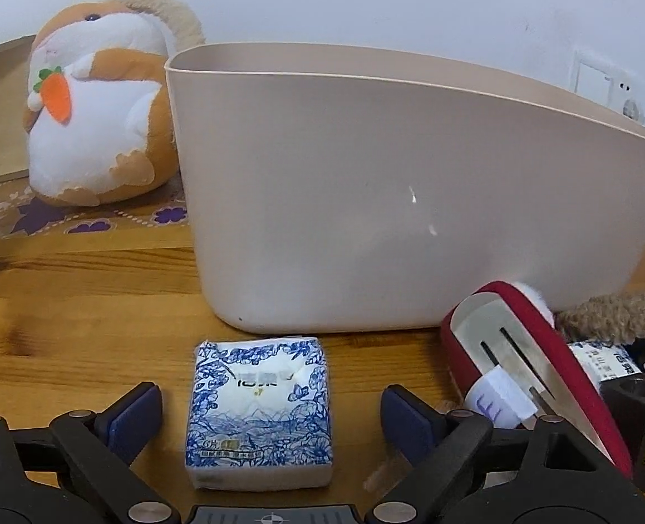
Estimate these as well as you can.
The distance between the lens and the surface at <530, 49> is 43.3 cm.
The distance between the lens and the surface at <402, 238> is 15.5 cm.
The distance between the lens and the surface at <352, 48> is 29.4 cm.
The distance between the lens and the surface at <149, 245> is 25.2 cm.
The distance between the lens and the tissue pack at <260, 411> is 13.5 cm.
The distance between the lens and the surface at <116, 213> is 28.7 cm.
